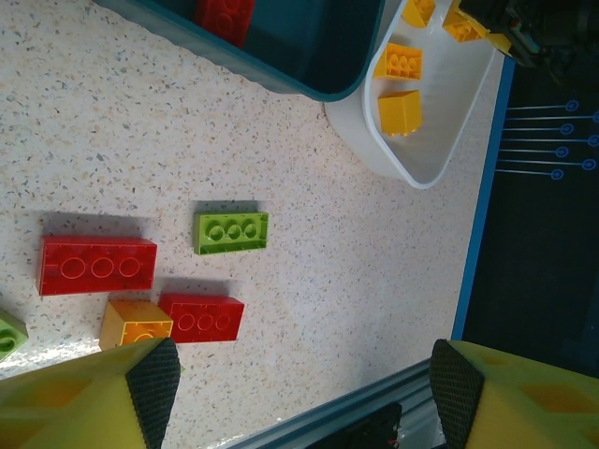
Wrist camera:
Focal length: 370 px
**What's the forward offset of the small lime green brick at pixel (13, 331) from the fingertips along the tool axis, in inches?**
3.2

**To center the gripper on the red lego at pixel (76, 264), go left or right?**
left

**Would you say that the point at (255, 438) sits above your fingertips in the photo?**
no

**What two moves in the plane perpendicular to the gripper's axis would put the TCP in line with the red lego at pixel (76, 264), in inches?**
left 5.3, down 1.8

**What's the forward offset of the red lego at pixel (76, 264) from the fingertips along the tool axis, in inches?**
4.3

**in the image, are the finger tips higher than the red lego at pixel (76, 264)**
no

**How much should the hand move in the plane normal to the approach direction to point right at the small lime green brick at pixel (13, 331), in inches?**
left 6.4, down 2.8

